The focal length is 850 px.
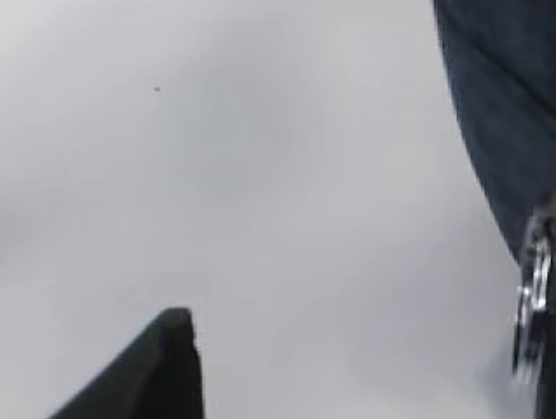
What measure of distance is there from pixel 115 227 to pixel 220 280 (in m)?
0.040

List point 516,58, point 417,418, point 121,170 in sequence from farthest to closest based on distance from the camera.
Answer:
point 121,170 → point 417,418 → point 516,58

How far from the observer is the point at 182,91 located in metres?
0.281

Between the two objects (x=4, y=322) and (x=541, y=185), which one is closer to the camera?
(x=541, y=185)

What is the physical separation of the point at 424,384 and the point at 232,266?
0.063 meters

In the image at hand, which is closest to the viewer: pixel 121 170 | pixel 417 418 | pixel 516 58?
pixel 516 58

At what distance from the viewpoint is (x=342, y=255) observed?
22.6cm

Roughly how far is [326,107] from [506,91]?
0.136 meters

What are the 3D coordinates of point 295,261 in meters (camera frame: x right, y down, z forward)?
(0.005, 0.014, 0.230)

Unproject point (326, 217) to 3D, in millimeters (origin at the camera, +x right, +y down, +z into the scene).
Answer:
(13, 2, 235)

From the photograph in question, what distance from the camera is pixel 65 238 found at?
0.257 metres

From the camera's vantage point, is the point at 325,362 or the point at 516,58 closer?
the point at 516,58

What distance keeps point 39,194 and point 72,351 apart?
0.189 feet

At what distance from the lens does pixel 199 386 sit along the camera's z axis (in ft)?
0.399

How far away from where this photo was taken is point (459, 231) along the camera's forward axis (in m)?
0.220

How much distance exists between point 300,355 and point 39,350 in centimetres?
7.3

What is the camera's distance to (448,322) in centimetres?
20.7

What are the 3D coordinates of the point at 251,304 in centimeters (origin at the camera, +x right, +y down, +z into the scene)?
(-0.7, 2.5, 22.6)

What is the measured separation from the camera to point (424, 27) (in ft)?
0.868

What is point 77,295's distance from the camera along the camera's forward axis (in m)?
0.244

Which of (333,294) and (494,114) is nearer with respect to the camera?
(494,114)

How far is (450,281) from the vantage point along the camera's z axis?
0.697 feet

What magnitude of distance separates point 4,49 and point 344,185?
0.150 meters
